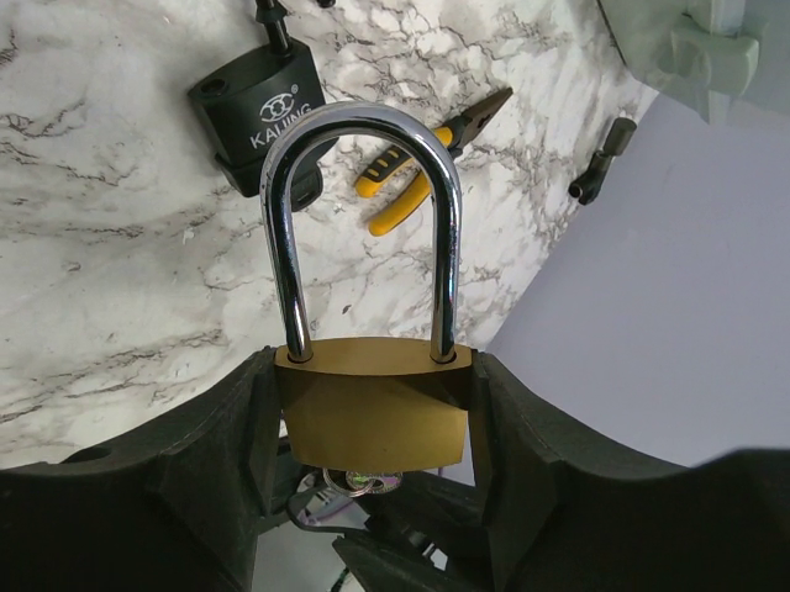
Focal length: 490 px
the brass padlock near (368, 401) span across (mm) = 47
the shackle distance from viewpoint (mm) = 101
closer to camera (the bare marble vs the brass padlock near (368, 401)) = brass padlock
